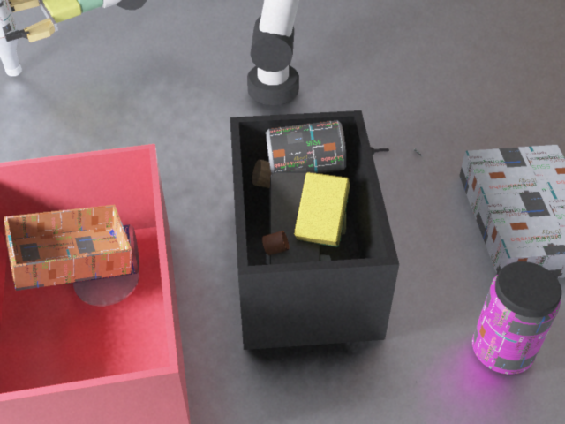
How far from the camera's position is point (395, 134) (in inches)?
51.81

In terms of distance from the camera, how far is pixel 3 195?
1.05 m

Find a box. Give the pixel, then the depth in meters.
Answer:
(519, 204), 1.116 meters

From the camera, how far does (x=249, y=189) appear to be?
1.18m

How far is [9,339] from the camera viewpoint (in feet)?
3.33

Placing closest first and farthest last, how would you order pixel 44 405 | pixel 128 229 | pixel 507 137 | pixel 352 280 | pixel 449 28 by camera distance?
pixel 44 405
pixel 352 280
pixel 128 229
pixel 507 137
pixel 449 28

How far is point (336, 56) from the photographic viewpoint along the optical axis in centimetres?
148.2

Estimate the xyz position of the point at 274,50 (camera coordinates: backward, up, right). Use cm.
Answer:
(-128.8, 28.8, -1.3)

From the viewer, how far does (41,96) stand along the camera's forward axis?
1.39m

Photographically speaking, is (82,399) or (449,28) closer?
(82,399)

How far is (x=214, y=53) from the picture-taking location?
148.8 centimetres

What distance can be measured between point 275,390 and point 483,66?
0.84 meters

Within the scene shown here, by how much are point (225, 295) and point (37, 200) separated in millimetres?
312

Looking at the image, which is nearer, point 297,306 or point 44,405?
point 44,405

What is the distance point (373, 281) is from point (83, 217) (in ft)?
1.39

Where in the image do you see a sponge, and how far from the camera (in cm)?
(322,209), 98.0 cm

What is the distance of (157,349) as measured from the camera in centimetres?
100.4

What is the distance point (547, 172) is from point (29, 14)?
1.13 m

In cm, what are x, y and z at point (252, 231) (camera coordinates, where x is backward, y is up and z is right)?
(-115.2, -3.2, -4.7)
